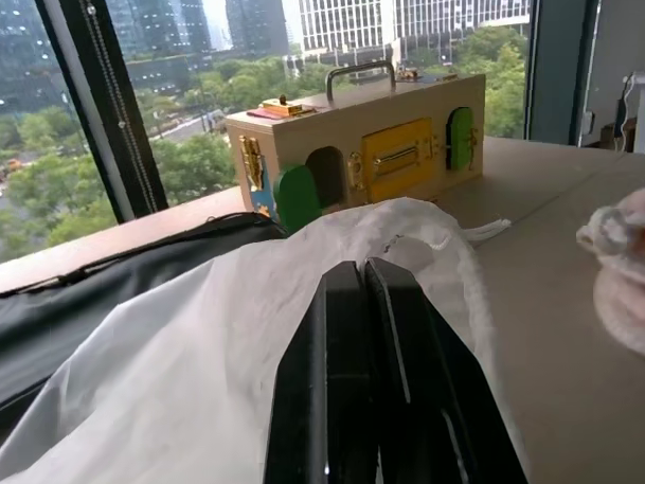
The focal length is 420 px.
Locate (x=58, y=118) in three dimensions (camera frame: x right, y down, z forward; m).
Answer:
(-0.542, -0.255, 0.851)

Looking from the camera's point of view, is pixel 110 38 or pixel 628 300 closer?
pixel 628 300

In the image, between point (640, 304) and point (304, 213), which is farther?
point (304, 213)

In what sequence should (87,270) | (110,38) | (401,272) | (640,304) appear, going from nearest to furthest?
(401,272)
(640,304)
(87,270)
(110,38)

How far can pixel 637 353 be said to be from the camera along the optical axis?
252 mm

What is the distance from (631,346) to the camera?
0.254 metres

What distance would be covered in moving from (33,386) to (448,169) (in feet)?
1.440

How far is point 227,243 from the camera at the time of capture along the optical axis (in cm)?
37.4

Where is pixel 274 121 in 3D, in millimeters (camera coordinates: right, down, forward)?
(-41, -104, 362)

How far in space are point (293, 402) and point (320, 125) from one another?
1.116 feet

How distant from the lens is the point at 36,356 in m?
0.283

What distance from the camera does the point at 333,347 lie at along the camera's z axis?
6.5 cm

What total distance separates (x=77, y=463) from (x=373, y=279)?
165 millimetres

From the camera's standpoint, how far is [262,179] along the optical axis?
386 mm

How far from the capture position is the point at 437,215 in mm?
127

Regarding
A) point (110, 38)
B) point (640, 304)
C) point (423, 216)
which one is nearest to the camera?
point (423, 216)

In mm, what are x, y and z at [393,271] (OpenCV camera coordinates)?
(15, 6, 87)

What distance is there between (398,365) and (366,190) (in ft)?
1.202

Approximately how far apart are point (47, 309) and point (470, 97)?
0.469 meters

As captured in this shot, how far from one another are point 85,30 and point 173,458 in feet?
2.764

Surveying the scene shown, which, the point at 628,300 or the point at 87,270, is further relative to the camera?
the point at 87,270

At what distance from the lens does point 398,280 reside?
81 millimetres

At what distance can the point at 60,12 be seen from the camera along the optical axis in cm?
72.0
